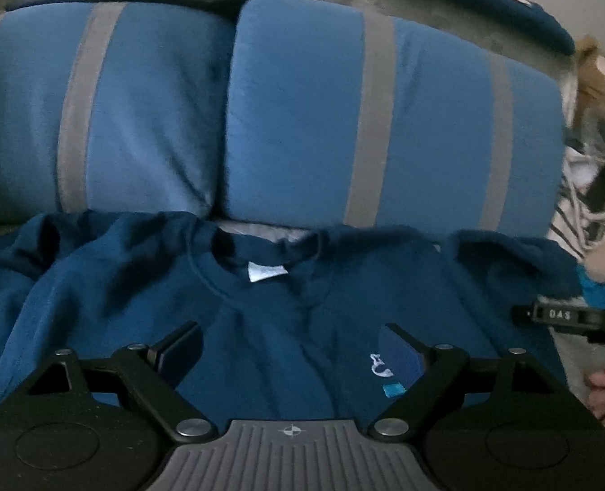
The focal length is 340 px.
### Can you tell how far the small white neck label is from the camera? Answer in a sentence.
It's 0.343 m away.

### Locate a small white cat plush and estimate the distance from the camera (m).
I don't see the small white cat plush anywhere in the frame.

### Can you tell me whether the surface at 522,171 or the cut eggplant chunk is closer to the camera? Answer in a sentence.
I can't spot any cut eggplant chunk.

